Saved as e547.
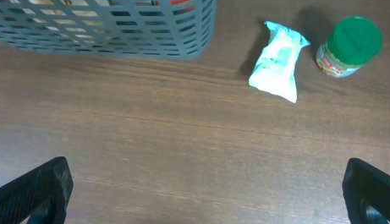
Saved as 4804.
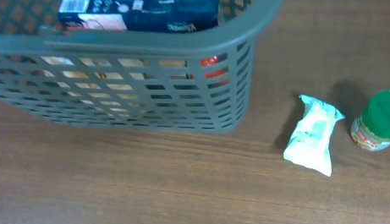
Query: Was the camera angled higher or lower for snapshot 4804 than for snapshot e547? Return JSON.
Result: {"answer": "higher"}
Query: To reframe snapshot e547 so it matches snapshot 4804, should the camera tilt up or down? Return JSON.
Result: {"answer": "up"}
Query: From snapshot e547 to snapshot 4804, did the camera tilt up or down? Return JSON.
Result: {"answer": "up"}
